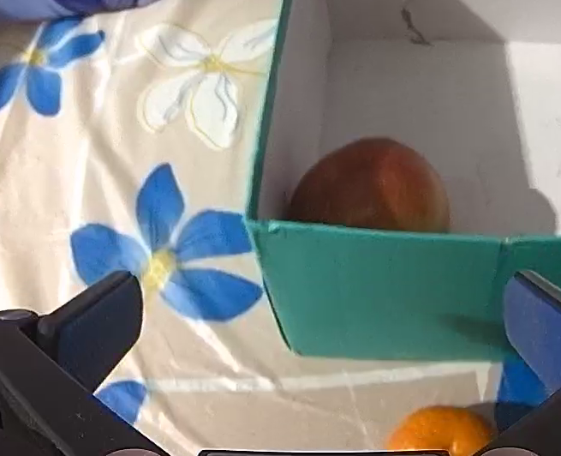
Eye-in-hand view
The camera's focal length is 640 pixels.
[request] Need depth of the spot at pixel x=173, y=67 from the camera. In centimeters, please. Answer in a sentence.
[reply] I'd say 38.8cm.
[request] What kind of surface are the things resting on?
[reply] A beige cloth with blue and white flowers
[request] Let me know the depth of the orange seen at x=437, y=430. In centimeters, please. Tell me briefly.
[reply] Depth: 22.0cm.
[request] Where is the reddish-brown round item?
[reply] Inside the open box
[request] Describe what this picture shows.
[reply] A gripper's dark jaws reach toward an open green box holding a round reddish-brown fruit, with an orange fruit nearby on a flower-patterned cloth.
